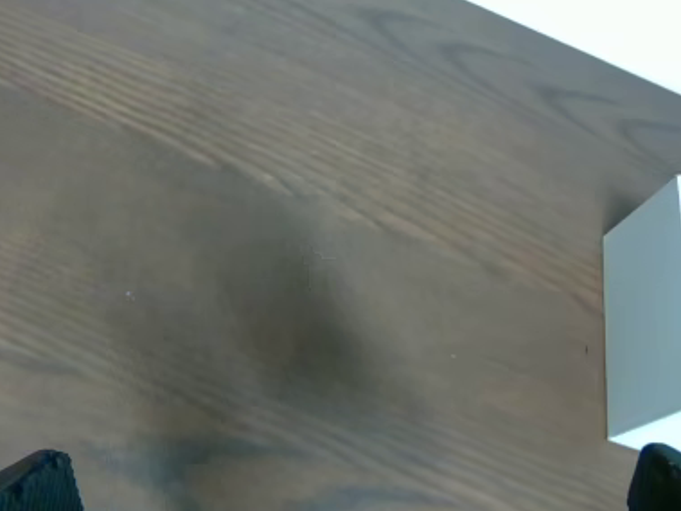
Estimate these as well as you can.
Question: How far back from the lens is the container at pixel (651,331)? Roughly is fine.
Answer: 408 mm

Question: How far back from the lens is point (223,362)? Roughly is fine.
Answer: 368 mm

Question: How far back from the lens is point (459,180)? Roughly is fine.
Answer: 504 mm

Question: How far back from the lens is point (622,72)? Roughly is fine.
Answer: 656 mm

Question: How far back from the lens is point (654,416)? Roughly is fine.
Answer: 378 mm

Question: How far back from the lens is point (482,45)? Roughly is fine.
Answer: 608 mm

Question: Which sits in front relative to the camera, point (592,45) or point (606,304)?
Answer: Point (606,304)

